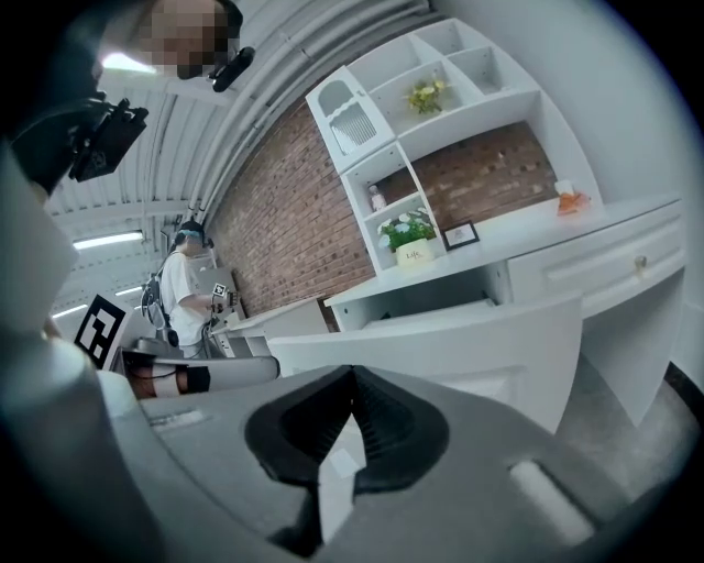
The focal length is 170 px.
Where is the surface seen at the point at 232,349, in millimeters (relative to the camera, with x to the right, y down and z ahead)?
(-1072, 602, 1226)

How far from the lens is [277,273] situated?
4.984ft

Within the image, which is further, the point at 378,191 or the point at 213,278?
the point at 213,278

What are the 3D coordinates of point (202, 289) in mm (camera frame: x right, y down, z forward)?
(-1779, 99, 1569)

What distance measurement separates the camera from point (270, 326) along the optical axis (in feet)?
2.71

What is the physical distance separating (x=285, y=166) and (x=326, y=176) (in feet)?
1.62

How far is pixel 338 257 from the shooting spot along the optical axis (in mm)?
1159

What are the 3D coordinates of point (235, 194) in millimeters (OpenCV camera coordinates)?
(-1465, -1090, 1679)

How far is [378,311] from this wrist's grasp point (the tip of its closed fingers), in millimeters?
518

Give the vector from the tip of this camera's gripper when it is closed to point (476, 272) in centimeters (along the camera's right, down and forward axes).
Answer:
(42.7, -8.5, 38.4)

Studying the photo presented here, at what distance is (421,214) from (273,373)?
1.794 feet

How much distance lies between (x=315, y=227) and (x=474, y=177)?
1065mm

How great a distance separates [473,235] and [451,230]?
107 mm

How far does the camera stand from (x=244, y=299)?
1998mm

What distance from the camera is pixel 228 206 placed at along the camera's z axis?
1.82 meters

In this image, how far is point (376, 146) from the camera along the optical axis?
569 millimetres

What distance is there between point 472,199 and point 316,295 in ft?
4.05

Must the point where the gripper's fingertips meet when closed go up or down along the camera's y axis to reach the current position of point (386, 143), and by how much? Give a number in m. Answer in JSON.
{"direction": "up", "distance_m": 0.613}

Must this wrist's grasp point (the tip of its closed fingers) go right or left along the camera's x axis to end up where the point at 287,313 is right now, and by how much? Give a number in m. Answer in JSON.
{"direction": "left", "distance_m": 0.386}

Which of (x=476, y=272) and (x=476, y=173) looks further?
(x=476, y=173)

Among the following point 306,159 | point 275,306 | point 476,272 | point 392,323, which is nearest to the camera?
point 392,323

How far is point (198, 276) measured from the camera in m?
1.55

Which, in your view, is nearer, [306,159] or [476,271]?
[476,271]

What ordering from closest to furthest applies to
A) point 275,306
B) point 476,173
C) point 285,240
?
point 476,173 → point 285,240 → point 275,306

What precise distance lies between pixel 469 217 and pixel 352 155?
2.118 ft

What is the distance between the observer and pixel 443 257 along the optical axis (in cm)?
47.1

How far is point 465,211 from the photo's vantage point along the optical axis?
72.5 cm
